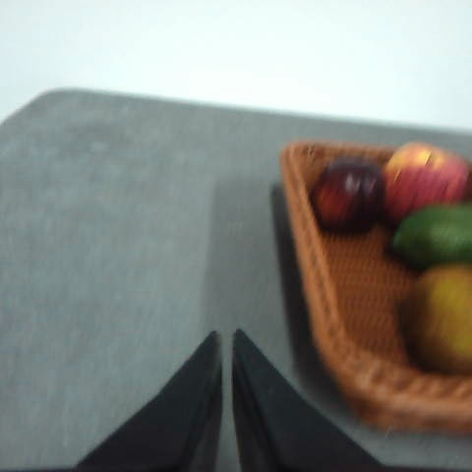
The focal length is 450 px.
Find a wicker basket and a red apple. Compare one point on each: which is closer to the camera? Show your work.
Wicker basket: pixel (354, 285), depth ≈ 33.6 cm
Red apple: pixel (424, 174), depth ≈ 37.3 cm
Depths: 33.6 < 37.3
Closer: wicker basket
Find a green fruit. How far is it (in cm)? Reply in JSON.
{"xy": [440, 233], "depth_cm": 33.3}
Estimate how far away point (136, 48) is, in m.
0.667
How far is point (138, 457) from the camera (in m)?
0.069
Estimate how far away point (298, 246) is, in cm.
29.0
